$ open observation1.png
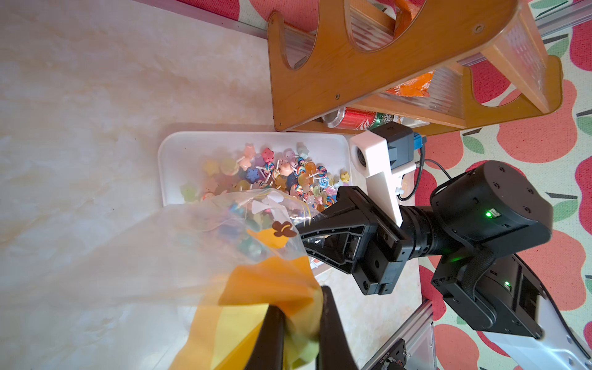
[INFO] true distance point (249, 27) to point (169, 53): 157 millimeters
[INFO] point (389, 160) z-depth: 198 millimeters
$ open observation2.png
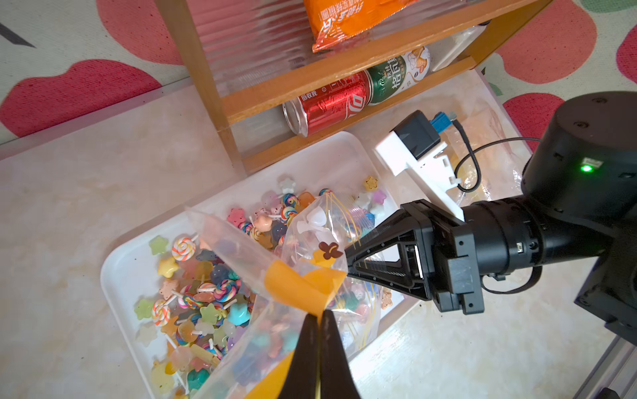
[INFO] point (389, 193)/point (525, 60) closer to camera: point (389, 193)
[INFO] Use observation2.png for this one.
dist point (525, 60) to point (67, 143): 784 millimeters
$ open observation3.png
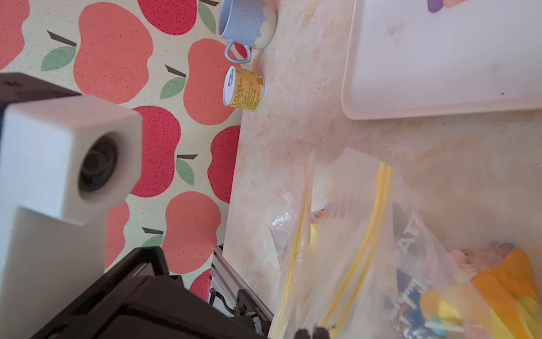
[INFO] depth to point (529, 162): 185 millimeters
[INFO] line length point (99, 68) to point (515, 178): 720 millimeters
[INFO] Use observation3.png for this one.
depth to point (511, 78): 200 millimeters
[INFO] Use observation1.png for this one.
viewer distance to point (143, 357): 261 millimeters
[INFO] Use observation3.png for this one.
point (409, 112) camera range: 278 millimeters
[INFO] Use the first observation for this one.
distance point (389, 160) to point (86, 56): 354 millimeters
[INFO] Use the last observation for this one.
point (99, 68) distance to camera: 667 millimeters
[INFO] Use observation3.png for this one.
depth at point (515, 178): 192 millimeters
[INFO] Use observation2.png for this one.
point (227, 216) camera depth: 305 millimeters
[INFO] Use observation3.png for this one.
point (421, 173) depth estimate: 262 millimeters
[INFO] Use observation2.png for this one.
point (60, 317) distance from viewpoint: 255 millimeters
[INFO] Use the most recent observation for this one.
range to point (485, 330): 132 millimeters
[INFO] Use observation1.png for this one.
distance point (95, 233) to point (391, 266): 327 millimeters
